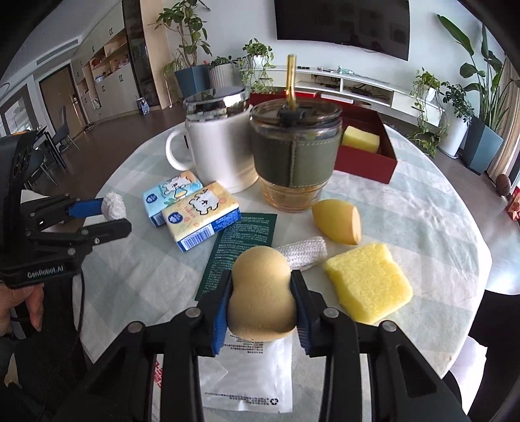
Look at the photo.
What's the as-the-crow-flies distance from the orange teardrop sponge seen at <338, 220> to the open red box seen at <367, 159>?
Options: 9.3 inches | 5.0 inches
5.0 inches
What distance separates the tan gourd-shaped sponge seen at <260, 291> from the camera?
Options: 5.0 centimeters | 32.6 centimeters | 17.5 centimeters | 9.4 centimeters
9.4 centimeters
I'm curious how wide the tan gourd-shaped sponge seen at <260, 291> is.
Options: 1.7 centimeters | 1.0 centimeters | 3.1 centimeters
3.1 centimeters
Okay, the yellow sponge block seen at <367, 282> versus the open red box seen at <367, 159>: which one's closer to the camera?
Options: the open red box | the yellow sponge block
the yellow sponge block
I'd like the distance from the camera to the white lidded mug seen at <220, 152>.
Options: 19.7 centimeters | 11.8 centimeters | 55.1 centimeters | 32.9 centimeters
19.7 centimeters
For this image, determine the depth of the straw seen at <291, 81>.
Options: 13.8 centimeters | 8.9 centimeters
13.8 centimeters
